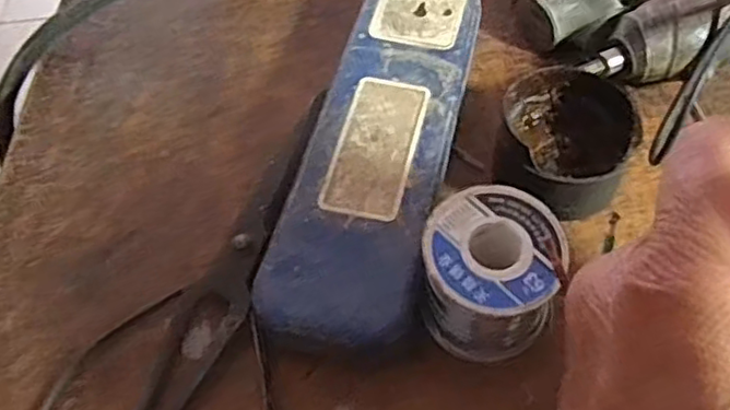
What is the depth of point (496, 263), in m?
0.244
